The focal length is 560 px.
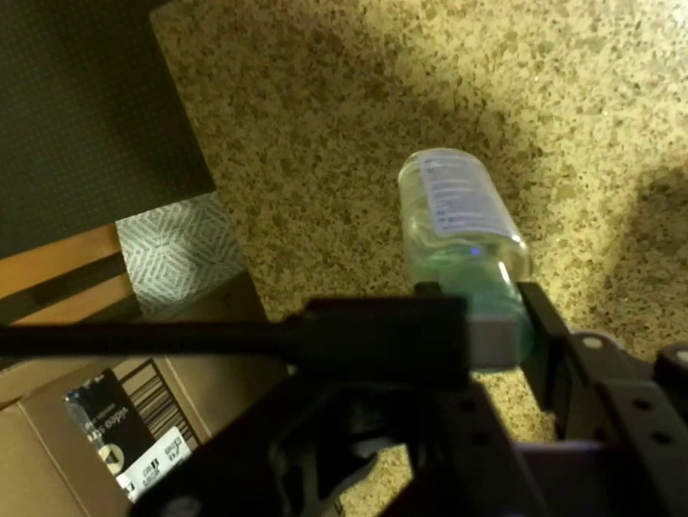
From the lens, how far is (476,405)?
97 mm

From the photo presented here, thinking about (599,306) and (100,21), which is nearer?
(599,306)

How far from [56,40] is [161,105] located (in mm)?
312

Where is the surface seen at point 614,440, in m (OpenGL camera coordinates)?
(0.046, -0.031, -0.092)

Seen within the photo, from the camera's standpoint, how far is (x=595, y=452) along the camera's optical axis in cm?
9.3

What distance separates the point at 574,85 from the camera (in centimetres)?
29.0

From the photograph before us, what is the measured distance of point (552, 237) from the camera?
0.316m

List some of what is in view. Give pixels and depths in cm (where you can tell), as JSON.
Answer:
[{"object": "speckled counter", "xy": [314, 139], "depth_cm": 34.4}, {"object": "clear bottle", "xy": [462, 205]}]

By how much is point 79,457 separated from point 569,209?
44.7 cm

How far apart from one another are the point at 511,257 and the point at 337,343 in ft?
0.259

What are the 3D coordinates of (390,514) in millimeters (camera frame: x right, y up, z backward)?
(7, -38, -83)

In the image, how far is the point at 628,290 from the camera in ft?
1.022

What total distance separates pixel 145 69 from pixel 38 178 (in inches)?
18.16

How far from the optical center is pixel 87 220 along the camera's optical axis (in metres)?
1.557

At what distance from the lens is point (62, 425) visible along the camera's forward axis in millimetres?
495

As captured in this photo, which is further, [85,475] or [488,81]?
[85,475]

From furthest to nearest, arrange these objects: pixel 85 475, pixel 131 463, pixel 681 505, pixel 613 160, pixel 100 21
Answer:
1. pixel 100 21
2. pixel 85 475
3. pixel 131 463
4. pixel 613 160
5. pixel 681 505

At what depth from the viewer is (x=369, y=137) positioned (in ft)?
1.092
